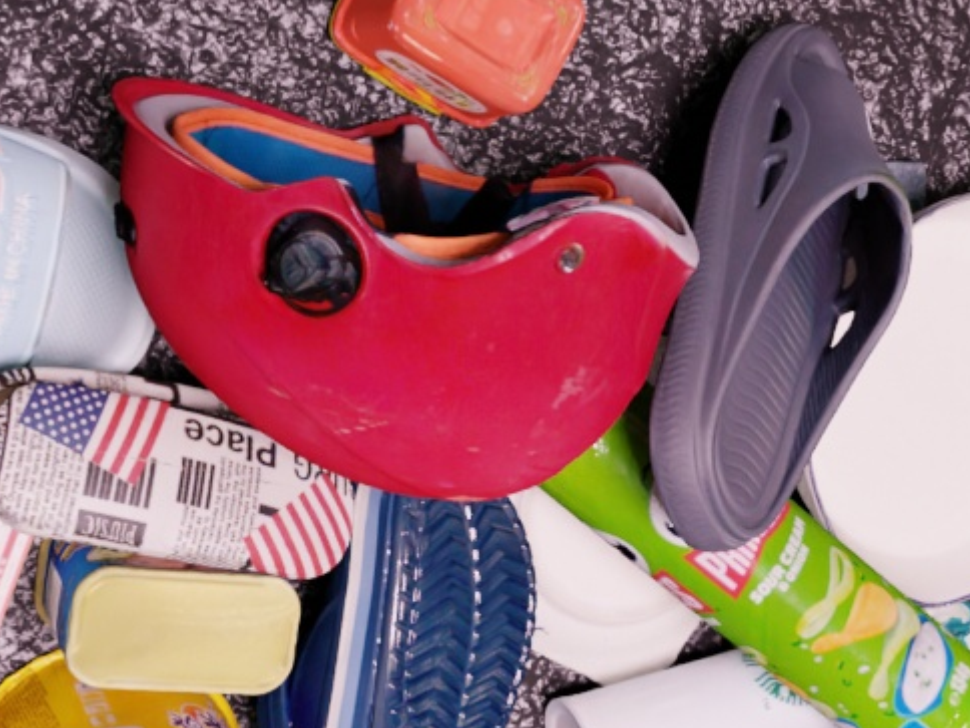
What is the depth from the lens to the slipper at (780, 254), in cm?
78.9
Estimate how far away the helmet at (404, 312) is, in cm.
74.1
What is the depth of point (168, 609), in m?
0.762
